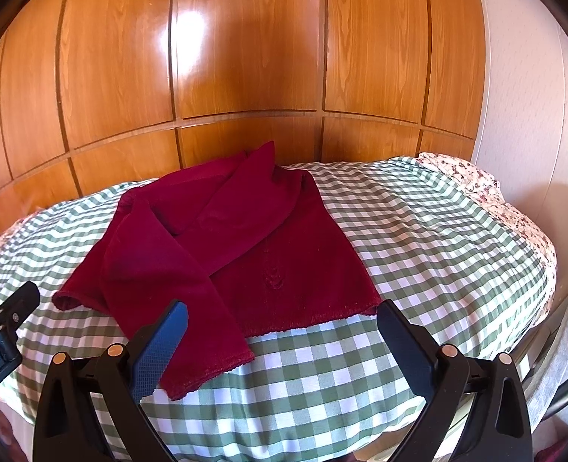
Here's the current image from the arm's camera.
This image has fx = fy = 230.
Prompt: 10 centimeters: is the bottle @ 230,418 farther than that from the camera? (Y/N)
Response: This image doesn't seem to have a bottle in it.

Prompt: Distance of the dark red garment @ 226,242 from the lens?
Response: roughly 29.9 centimeters

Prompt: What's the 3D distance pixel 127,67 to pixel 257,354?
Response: roughly 68.7 centimeters

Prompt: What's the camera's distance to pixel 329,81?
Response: roughly 53.6 centimeters

